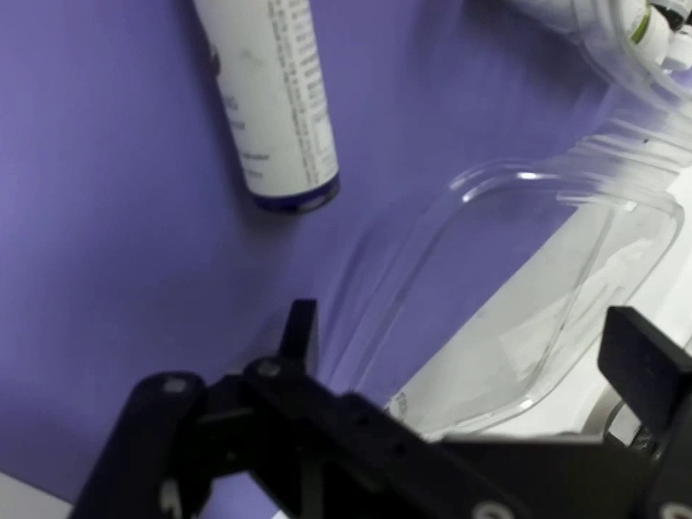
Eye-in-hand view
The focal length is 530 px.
How much distance separates the camera from point x=659, y=179 in centimetres?
30.4 cm

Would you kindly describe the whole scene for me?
A black gripper reaches in from the bottom of the view, over a purple surface. A white cylindrical container with printed text and a dark blue end lies near the top, and a clear plastic container is on the right. Part of another clear container holding small items is visible in the top right corner.

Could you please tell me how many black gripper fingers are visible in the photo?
Two

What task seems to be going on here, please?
The gripper seems to be handling or sorting small items around clear plastic containers.

Camera-to-purple mat seen at x=80, y=195 range in centimetres?
12.4 cm

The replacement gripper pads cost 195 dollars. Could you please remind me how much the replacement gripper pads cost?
195 dollars

I'd like the distance from the camera to point x=102, y=409. (Unit: centimetres)
14.9 cm

Tell me the distance between the camera and point x=261, y=112. (Unit: centimetres)
12.0 cm

